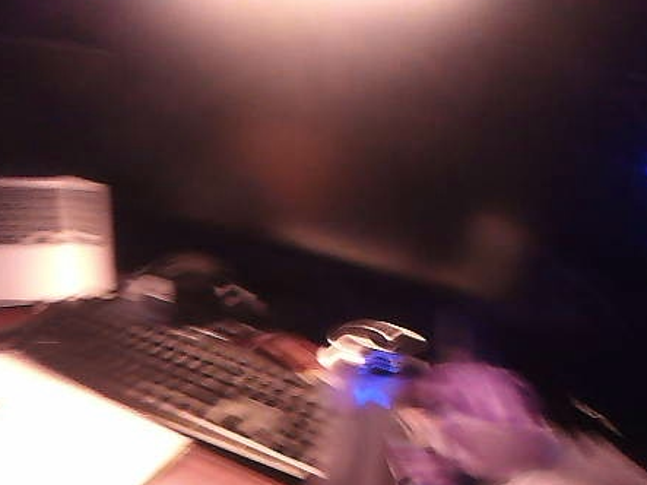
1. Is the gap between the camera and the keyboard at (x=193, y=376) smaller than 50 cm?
no
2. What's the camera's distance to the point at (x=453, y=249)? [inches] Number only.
35.1
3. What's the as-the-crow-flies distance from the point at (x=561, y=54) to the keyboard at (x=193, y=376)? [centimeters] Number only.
55.8
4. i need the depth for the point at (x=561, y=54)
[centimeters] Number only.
76.4
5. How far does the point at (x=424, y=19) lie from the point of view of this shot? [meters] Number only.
0.788
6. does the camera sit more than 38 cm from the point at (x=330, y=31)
yes
